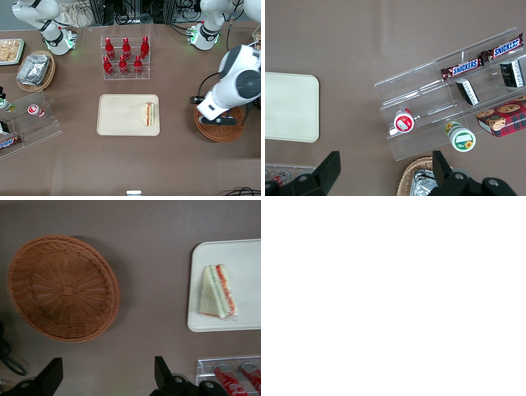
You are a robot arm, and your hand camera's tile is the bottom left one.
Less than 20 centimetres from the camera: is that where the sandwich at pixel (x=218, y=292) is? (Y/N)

N.

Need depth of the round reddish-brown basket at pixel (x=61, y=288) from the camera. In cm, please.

44.9 centimetres.

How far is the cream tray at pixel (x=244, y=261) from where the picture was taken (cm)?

42.3 centimetres.

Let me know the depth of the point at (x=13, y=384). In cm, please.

60.6 centimetres.

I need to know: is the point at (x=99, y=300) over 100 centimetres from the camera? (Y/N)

N.

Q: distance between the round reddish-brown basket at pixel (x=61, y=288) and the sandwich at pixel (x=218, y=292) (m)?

0.421 metres.

